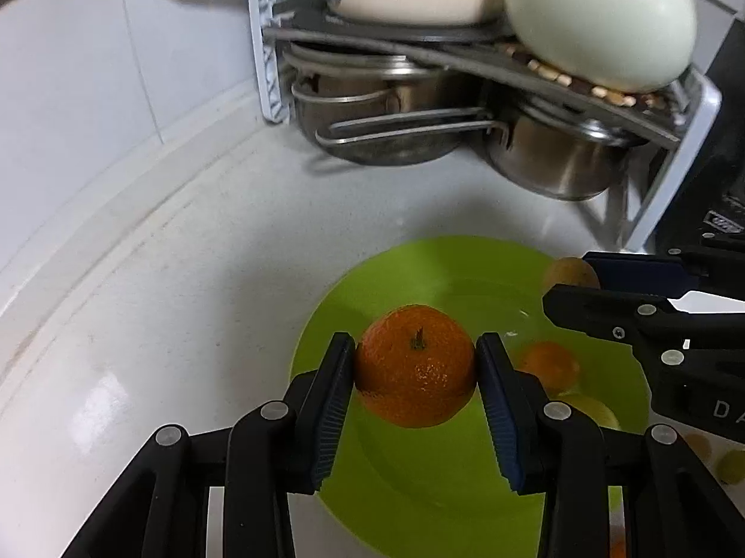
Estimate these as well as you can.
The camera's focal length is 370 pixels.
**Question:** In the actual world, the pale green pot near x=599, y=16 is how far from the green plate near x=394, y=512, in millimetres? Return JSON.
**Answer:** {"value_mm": 304}

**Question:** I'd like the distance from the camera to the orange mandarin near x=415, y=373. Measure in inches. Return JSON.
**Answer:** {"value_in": 4.0}

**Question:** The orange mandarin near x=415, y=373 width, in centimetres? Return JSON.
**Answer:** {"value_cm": 3.7}

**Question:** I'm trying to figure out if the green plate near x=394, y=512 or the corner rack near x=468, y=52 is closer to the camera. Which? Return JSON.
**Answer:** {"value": "green plate"}

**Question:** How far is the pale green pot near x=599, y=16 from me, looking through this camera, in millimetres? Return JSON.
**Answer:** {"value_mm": 174}

